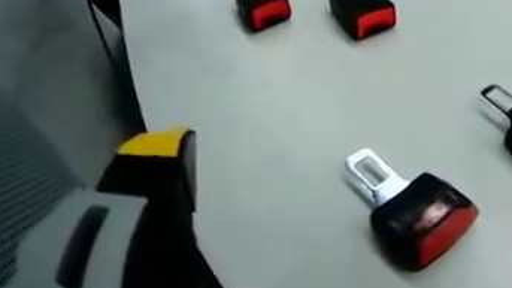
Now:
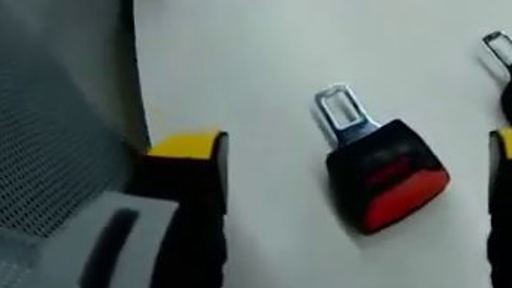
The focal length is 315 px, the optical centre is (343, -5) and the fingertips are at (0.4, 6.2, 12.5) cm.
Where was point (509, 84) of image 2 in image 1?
[510, 128]
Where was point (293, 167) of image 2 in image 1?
[335, 228]
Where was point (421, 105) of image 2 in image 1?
[437, 157]
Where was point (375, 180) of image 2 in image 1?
[417, 225]
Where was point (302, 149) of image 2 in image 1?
[340, 212]
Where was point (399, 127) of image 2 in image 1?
[428, 178]
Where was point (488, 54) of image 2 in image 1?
[488, 105]
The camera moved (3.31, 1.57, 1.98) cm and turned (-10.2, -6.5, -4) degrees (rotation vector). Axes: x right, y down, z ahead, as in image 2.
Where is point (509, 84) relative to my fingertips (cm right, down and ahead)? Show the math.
Same point in image 1: (510, 128)
Lens distortion: too large to triangulate
Estimated depth ≈ 17.0 cm
Right of the camera ≈ 10.2 cm
Down from the camera ≈ 5.5 cm
Offset = (right, down, depth) - fingertips = (10.2, 5.5, 17.0) - (0.4, 6.2, 12.5) = (9.8, -0.7, 4.5) cm
Would the fingertips close on that exact spot? no
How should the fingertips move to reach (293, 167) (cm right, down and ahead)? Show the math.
Same point in image 1: (335, 228)
Lens distortion: large, but it has little effect on this depth
Corrected for the turn = (335, 228) rotated by (10.2, 6.5, 4) degrees = (357, 151)
Shift in x = 357 - 293 = 64 px
Pixels from centre = 357 - 343 = 14 px
Depth = (focal length * move right - pixels from centre * move ahead) / shift = (315 * 3.31 - 14 * 1.98) / 64 = (1042.65 - 27.72) / 64 = 1014.93 / 64 = 15.9 cm
Right of the camera ≈ -2.9 cm
Down from the camera ≈ 9.9 cm
Offset = (right, down, depth) - fingertips = (-2.9, 9.9, 15.9) - (0.4, 6.2, 12.5) = (-3.3, 3.7, 3.4) cm
Would the fingertips close on that exact spot? no
